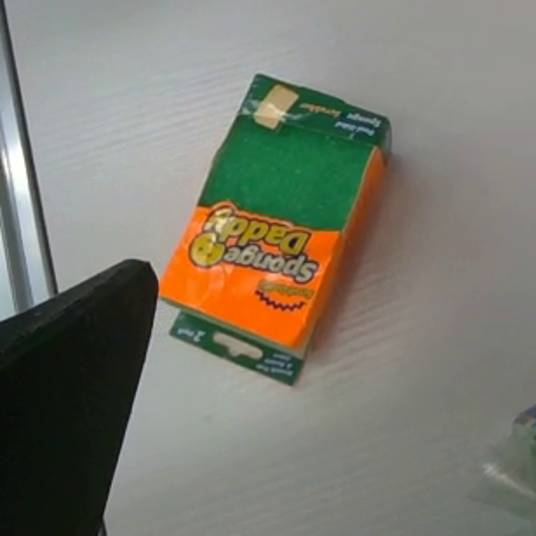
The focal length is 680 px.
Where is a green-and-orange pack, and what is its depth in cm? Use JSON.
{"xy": [296, 173], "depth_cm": 31.5}
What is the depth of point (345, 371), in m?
0.331
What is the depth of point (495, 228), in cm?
34.9
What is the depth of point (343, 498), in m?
0.312
